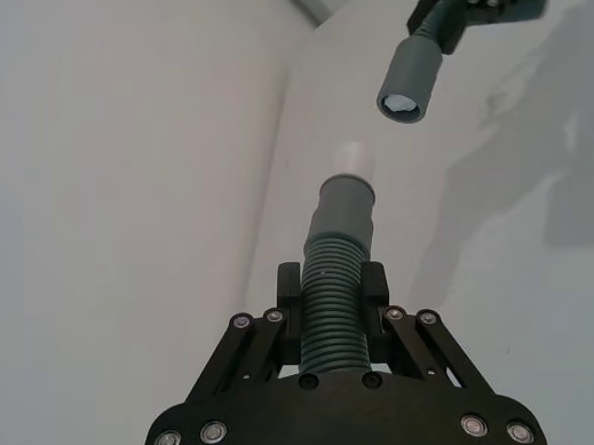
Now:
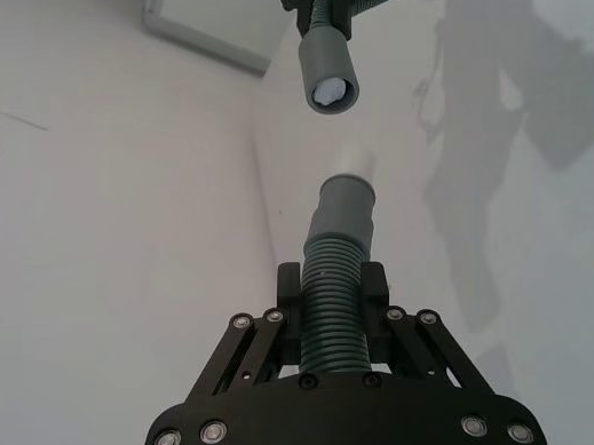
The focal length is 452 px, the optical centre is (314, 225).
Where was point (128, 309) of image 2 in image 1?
[108, 205]
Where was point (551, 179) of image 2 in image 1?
out of view
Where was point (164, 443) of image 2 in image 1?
on the gripper
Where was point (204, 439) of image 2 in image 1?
on the gripper
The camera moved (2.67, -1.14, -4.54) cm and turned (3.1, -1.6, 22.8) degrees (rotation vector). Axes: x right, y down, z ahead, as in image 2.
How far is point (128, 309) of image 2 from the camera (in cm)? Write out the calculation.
Match in image 1: (108, 205)
Lens distortion: small
Corrected for the turn = (108, 205) rotated by (-3.1, 1.6, -22.8) degrees = (135, 307)
Disparity in x = 135 − 128 = 7 px, too small to triangulate
Depth by eye ≈ 53.0 cm
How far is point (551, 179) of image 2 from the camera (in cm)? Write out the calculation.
Match in image 1: out of view, so can't triangulate
Depth by eye ≈ 26.7 cm
